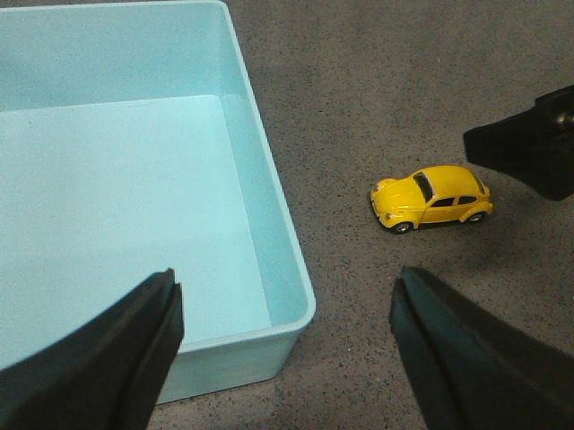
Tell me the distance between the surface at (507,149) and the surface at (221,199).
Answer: Approximately 225 mm.
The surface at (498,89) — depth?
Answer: Approximately 517 mm.
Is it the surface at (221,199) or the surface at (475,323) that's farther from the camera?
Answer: The surface at (221,199).
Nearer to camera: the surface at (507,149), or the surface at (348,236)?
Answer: The surface at (507,149).
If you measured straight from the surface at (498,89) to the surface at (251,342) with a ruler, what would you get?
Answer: Approximately 449 mm.
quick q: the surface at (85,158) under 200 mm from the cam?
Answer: No.
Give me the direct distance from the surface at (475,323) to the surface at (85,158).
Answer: Approximately 389 mm.
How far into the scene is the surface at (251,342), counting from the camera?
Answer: Approximately 210 mm.
